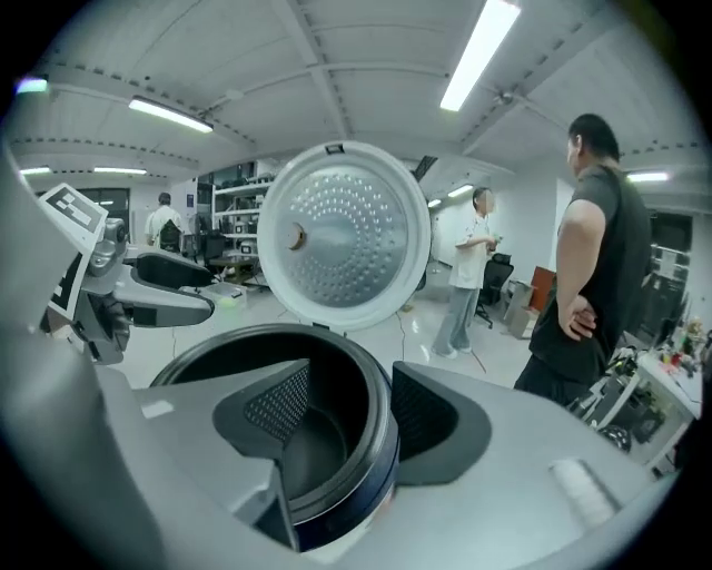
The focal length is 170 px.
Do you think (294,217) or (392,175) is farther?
(294,217)

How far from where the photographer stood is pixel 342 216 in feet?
0.733

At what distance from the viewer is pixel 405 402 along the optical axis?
8.4 cm

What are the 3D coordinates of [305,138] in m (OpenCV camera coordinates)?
(-0.846, -2.549, 2.438)

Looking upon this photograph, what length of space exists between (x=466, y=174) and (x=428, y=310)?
3341 mm

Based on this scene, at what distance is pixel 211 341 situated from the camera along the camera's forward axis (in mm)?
183

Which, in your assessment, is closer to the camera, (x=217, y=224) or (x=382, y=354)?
(x=382, y=354)

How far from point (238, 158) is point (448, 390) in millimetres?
4575

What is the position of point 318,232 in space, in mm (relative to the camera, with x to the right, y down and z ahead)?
(-49, -70, 239)

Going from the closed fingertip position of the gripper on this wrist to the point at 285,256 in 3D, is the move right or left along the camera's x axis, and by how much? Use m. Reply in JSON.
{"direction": "left", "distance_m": 0.103}

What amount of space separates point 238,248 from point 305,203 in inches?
144.23

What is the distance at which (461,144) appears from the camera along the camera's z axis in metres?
2.052

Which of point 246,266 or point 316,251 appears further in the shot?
point 246,266

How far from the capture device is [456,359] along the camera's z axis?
1482mm

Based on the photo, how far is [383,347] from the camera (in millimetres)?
1646

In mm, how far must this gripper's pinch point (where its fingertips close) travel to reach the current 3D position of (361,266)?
143

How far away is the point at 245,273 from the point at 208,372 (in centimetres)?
296.2

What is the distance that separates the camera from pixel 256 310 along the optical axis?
215.7cm

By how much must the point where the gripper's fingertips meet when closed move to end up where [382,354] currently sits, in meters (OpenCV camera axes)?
(0.298, 0.678, 1.438)

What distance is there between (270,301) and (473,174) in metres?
4.881

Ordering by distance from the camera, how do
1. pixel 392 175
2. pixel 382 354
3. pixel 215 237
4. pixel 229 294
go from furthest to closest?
1. pixel 215 237
2. pixel 229 294
3. pixel 382 354
4. pixel 392 175

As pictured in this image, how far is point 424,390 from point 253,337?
0.235 metres

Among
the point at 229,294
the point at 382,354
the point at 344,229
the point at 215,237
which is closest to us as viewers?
the point at 344,229

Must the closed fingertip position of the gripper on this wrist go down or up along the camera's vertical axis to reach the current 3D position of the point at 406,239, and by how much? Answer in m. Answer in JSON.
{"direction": "up", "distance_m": 0.102}

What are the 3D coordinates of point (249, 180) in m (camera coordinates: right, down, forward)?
(-1.914, -1.848, 2.577)

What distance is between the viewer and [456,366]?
137.6 centimetres

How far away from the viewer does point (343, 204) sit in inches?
8.63
